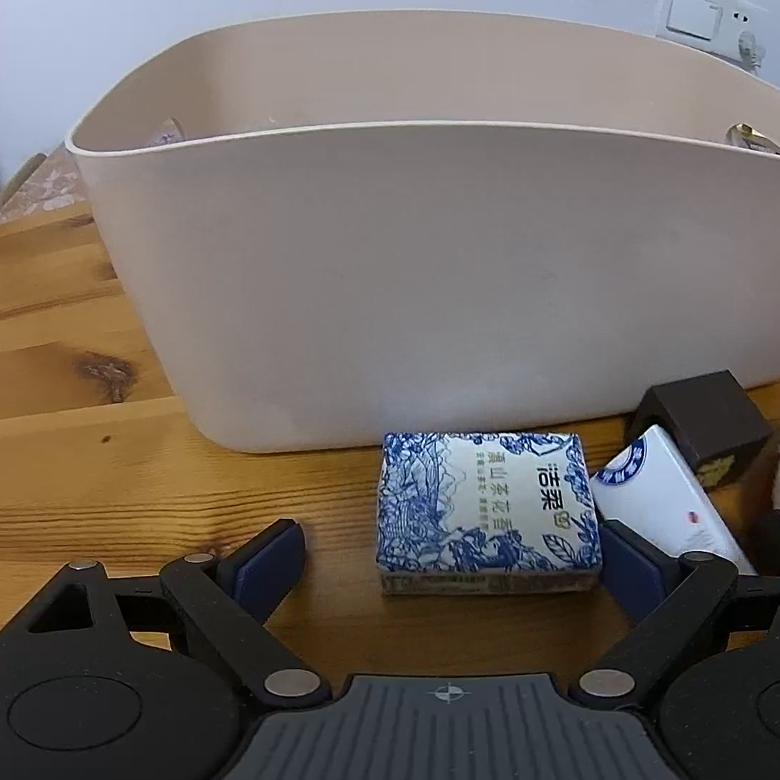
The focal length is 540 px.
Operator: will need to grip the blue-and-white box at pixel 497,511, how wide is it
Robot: 6.3 cm
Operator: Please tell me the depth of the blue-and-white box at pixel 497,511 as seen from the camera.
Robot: 15.0 cm
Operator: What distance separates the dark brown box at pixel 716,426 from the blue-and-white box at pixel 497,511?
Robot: 8.2 cm
